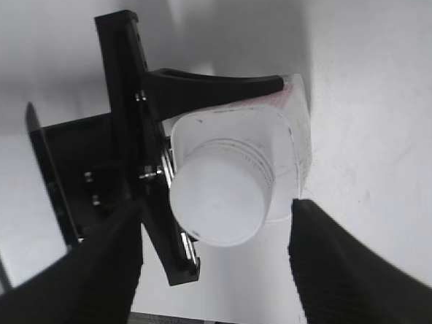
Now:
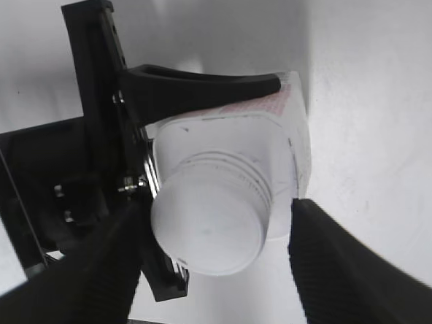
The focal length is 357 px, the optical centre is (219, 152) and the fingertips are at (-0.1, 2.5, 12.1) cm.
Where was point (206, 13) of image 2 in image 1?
[218, 21]
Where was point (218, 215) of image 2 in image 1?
[226, 190]
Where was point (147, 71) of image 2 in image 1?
[165, 73]
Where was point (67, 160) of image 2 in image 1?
[96, 149]
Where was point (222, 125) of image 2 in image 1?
[232, 117]
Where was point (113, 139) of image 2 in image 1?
[135, 132]
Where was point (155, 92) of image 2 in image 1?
[173, 90]
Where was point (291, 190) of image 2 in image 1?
[291, 174]
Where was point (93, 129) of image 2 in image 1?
[118, 123]
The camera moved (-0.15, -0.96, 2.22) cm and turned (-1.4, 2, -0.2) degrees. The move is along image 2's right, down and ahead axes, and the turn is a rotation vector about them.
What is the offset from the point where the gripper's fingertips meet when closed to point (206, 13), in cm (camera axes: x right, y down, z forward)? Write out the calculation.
Match in image 1: (218, 21)
Lens distortion: small
Corrected for the turn = (218, 21) rotated by (1.4, -2, 0.2) degrees = (206, 11)
Parallax in y = 11 − 13 = -2 px, too small to triangulate
Depth by eye ≈ 20.7 cm
Right of the camera = (x − centre x) × depth ÷ focal length = (206 − 219) × 20.7 ÷ 357 = -0.8 cm
Down from the camera = (y − centre y) × depth ÷ focal length = (13 − 152) × 20.7 ÷ 357 = -8.1 cm
From the fingertips = (right, down, depth) − fingertips = (-0.8, -8.1, 20.7) − (-0.1, 2.5, 12.1) = (-0.7, -10.6, 8.6) cm
Is that point where the fingertips would close? no
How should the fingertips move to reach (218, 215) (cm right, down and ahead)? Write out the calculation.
Match in image 1: (226, 190)
Lens distortion: small
Corrected for the turn = (226, 190) rotated by (1.4, -2, 0.2) degrees = (213, 181)
Parallax in y = 181 − 215 = -34 px
Pixels from centre = 181 − 152 = 29 px
Depth = (focal length × move down − pixels from centre × move ahead) ÷ parallax = (357 × (-0.96) − 29 × 2.22) ÷ (-34) = (-342.72 − 64.38) ÷ (-34) = -407.1 ÷ (-34) = 12.0 cm
Right of the camera = (x − centre x) × depth ÷ focal length = (218 − 219) × 12.0 ÷ 357 = 0.0 cm
Down from the camera = (y − centre y) × depth ÷ focal length = (215 − 152) × 12.0 ÷ 357 = 2.1 cm
From the fingertips = (right, down, depth) − fingertips = (0.0, 2.1, 12.0) − (-0.1, 2.5, 12.1) = (0.1, -0.4, -0.1) cm
Is that point where the fingertips would close? yes
